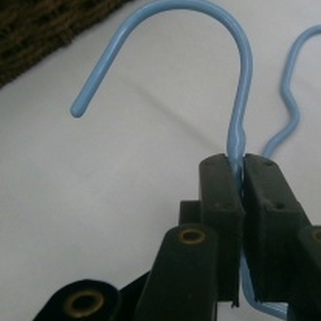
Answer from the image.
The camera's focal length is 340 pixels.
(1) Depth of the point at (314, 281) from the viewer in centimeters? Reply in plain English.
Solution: 5.8 cm or so.
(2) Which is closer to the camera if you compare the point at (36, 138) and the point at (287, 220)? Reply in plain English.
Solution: It's the point at (287, 220).
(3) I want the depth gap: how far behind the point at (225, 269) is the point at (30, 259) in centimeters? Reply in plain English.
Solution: Close to 8.7 cm.
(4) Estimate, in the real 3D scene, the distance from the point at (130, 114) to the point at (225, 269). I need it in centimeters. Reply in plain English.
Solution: roughly 12.3 cm
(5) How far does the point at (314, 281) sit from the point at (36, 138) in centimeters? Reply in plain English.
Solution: Roughly 16.0 cm.
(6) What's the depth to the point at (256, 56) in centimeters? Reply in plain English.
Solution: The depth is 18.7 cm.
